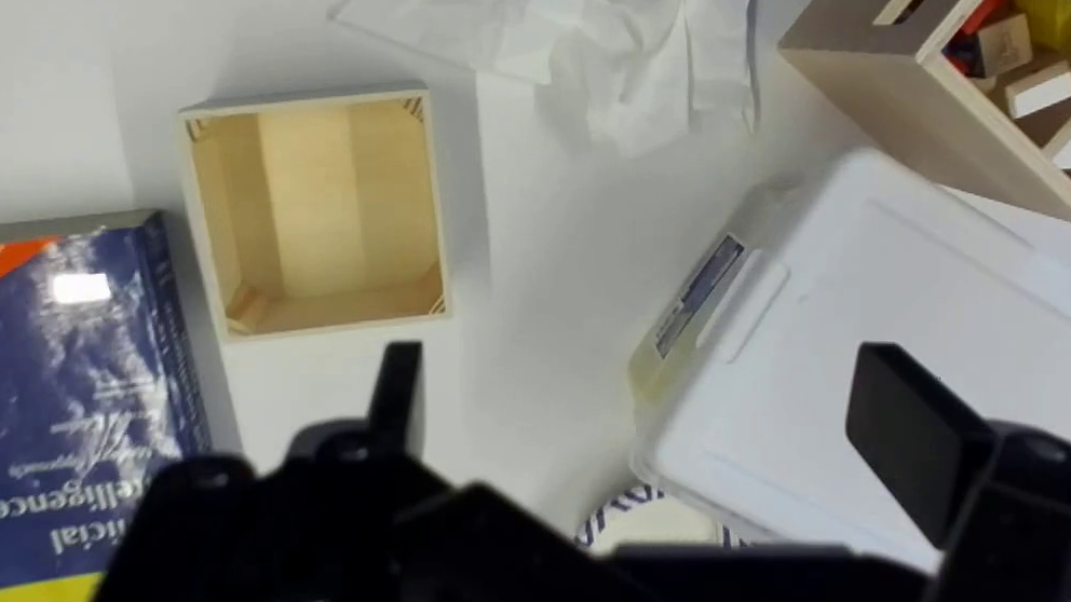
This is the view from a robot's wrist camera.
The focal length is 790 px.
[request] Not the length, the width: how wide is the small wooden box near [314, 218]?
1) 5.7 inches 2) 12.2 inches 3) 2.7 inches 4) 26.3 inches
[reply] 1)
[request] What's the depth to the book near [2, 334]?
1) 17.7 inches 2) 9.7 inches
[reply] 1)
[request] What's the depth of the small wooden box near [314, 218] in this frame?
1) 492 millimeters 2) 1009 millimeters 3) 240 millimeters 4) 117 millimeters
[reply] 1)
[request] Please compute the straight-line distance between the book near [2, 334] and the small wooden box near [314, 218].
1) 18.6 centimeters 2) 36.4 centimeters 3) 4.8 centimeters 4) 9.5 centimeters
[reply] 1)
